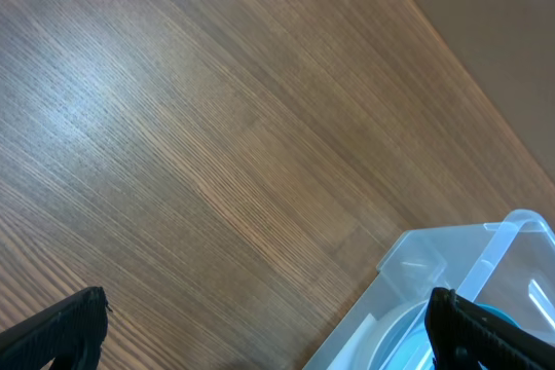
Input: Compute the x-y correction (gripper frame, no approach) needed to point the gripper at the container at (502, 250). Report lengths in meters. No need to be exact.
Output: 0.18 m right, then 0.09 m down
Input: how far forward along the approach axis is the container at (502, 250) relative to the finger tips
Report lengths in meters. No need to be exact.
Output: 0.14 m
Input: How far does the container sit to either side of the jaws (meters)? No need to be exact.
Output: 0.18 m right
